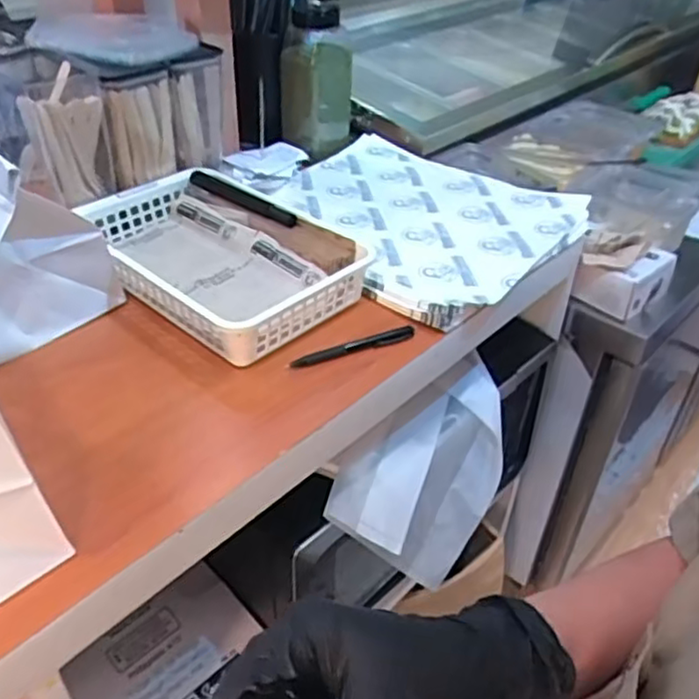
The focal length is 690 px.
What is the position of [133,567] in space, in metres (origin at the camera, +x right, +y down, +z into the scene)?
(-0.151, 0.153, 0.481)

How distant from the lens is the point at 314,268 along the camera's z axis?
2.354 feet

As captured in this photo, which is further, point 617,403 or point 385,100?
point 385,100

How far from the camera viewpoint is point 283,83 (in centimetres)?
98.6

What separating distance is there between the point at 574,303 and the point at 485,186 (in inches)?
7.82

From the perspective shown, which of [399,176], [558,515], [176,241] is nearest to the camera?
[176,241]

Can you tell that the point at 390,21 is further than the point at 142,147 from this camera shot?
Yes

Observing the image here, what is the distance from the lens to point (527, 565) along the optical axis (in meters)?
1.29

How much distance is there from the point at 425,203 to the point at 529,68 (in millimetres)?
1099

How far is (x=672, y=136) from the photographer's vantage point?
4.056 feet

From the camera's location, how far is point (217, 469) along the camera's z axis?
546mm

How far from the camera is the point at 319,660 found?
0.24 m

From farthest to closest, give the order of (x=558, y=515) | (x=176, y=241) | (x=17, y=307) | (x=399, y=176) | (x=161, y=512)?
1. (x=558, y=515)
2. (x=399, y=176)
3. (x=176, y=241)
4. (x=17, y=307)
5. (x=161, y=512)

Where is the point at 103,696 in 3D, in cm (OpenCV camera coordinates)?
(-25.7, 36.2, 71.7)

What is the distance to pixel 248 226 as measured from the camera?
30.71 inches

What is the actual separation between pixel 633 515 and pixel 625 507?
0.04 meters

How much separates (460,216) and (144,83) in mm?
400

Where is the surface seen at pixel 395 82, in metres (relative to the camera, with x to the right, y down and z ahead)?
(0.086, -0.495, 1.276)

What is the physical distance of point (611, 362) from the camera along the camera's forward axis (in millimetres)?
974

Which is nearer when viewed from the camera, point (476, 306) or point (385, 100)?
point (476, 306)

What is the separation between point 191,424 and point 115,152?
1.235 ft

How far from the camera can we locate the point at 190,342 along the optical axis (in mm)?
666

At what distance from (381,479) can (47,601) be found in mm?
357
